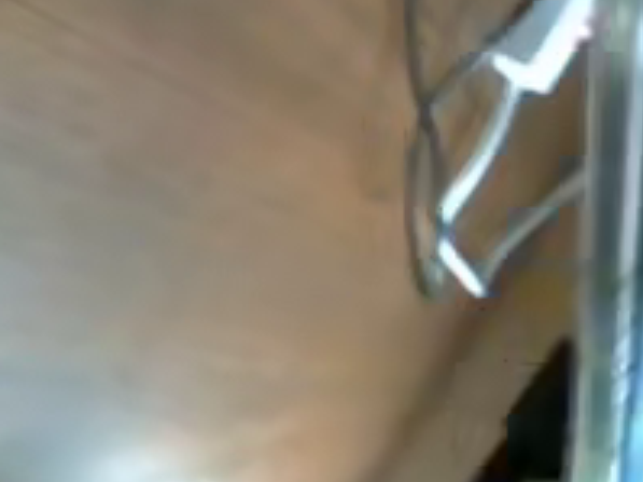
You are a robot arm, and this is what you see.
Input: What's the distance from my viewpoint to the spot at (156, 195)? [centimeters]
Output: 36.9 centimeters.
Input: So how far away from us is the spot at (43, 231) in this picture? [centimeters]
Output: 32.7 centimeters.
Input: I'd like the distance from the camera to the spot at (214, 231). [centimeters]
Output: 42.2 centimeters.
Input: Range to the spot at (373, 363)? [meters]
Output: 0.714 meters.
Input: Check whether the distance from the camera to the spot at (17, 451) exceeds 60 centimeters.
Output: No.
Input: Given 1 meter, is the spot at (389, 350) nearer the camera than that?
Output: Yes.
